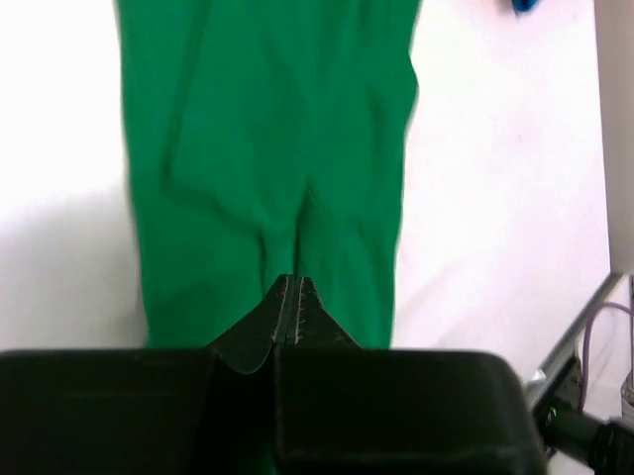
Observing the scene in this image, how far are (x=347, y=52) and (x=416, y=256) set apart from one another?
165 millimetres

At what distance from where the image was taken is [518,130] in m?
0.383

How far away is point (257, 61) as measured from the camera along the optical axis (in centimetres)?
21.6

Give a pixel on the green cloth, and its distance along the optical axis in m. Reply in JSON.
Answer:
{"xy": [266, 148], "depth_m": 0.227}

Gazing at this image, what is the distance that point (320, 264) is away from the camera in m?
0.263

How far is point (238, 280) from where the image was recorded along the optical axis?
0.752 ft

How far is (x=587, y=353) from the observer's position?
573mm

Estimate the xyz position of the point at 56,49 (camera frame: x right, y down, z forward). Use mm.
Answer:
(-108, -82, 164)

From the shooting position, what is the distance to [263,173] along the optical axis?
0.228m

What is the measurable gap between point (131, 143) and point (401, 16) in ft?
0.676

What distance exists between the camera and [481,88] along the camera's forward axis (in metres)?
0.337

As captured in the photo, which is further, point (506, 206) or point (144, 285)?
point (506, 206)

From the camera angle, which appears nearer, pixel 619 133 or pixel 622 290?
pixel 619 133

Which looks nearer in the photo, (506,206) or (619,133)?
(506,206)

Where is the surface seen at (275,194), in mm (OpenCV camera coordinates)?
(-20, -28, 235)

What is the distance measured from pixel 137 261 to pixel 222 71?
0.109 m

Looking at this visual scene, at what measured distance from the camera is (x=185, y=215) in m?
0.204

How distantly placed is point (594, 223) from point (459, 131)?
342 mm
